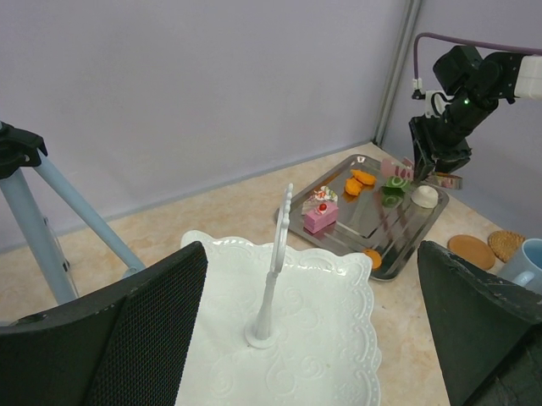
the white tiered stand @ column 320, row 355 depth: 22.8 centimetres.
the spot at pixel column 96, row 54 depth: 55.4 centimetres.
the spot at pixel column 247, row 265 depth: 28.0 centimetres.
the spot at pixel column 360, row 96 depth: 89.7 centimetres.
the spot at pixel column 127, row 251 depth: 40.4 centimetres.
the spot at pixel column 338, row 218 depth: 72.6 centimetres.
